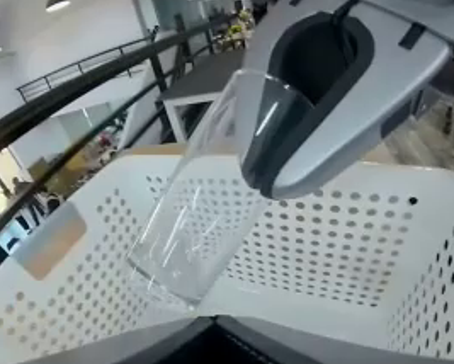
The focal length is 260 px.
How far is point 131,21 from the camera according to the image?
5325mm

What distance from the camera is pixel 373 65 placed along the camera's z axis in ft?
0.35

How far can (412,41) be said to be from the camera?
101mm

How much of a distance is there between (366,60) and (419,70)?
0.97 inches

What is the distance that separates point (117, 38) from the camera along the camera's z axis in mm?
5551

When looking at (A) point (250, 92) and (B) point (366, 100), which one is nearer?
(B) point (366, 100)

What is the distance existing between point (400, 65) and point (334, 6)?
52 mm

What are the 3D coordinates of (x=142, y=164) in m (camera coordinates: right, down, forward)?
(-0.099, -0.021, 0.291)

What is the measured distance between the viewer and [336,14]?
122mm

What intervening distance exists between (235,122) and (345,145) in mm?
58

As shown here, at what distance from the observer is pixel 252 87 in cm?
13.5

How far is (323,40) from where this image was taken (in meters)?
0.13

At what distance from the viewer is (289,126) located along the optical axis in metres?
0.13

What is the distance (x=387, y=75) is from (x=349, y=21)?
1.54 inches

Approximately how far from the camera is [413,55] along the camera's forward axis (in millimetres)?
100

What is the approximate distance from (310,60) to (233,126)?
0.06 metres

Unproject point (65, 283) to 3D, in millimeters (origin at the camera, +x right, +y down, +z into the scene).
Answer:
(-179, 112, 244)

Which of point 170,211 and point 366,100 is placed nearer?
point 366,100

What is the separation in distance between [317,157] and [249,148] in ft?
0.12

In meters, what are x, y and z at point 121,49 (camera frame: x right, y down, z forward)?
(-2.586, -3.325, 5.771)
